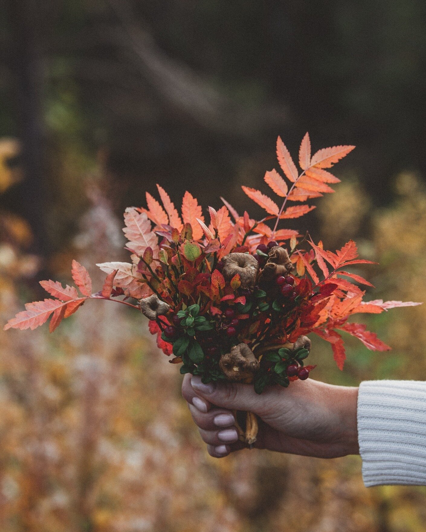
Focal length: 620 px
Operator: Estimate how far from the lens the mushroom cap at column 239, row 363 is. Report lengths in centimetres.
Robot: I'd say 48.6 cm.
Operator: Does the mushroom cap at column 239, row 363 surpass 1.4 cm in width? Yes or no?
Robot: yes
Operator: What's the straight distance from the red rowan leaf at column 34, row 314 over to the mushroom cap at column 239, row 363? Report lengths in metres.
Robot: Roughly 0.161 m in a straight line.
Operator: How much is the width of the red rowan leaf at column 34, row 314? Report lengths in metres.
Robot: Roughly 0.019 m.
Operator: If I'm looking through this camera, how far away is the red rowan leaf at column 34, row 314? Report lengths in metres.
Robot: 0.470 m from the camera.
